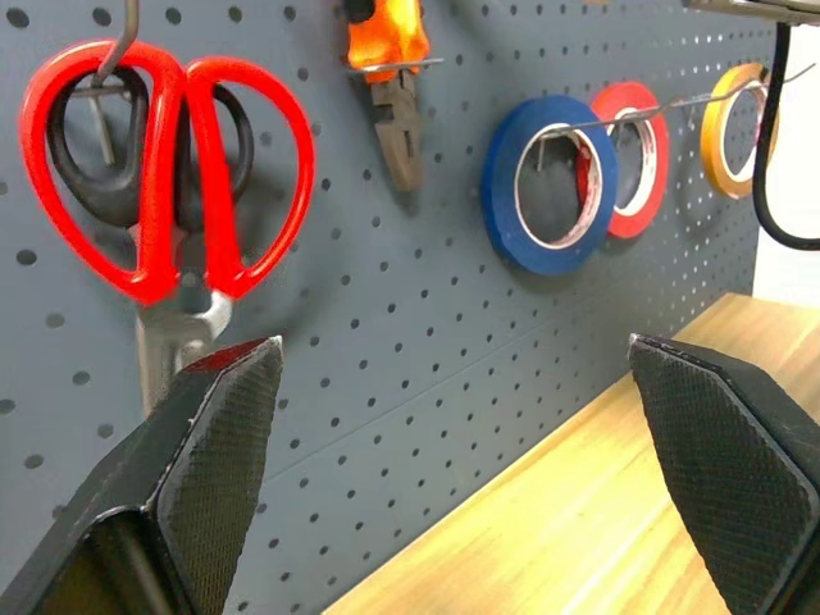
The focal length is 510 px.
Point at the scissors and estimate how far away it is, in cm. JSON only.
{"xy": [144, 197], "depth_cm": 15.9}
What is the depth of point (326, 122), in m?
0.23
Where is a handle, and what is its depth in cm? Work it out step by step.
Location: (232, 278)
Endpoints: (201, 180), (314, 168)
Apparent size = sqrt((314 - 201)^2 + (180 - 168)^2) = 114 px
Real size: about 4.0 cm
Depth = focal length * real size / apparent size = 510 * 4.0 / 114 = 17.9 cm
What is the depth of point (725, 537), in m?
0.07
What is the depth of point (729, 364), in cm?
7.9
